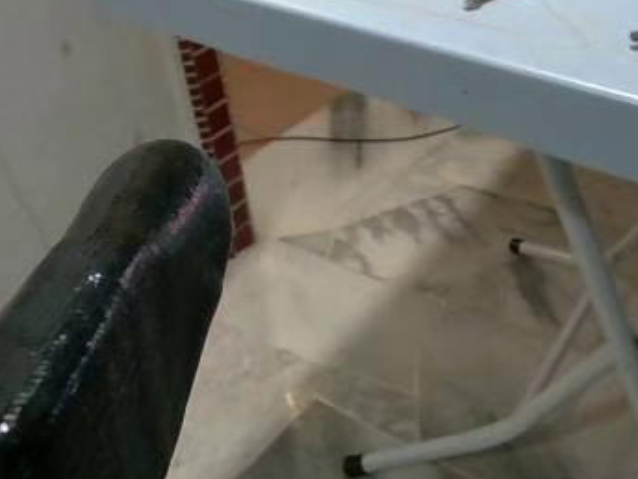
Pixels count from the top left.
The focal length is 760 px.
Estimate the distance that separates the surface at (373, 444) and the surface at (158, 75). 59.9 cm
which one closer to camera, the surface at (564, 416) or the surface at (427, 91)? the surface at (427, 91)
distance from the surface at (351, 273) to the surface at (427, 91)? 90.8 cm
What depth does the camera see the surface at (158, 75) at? 110.9 cm
